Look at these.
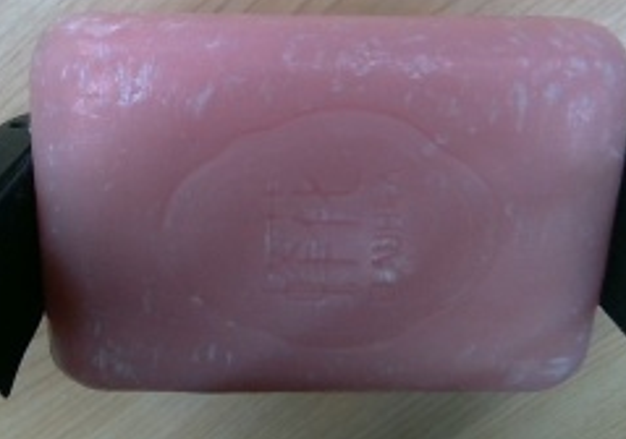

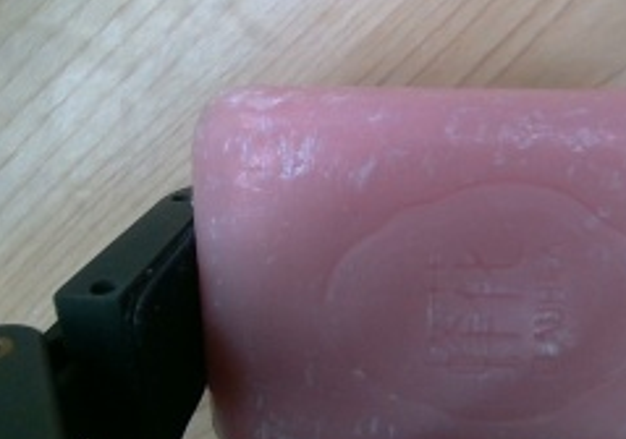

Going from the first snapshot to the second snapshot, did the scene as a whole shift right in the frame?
yes
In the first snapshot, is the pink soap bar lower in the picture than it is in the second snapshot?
no
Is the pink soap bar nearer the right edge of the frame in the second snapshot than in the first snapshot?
yes
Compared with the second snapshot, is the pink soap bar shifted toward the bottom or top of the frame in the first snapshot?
top
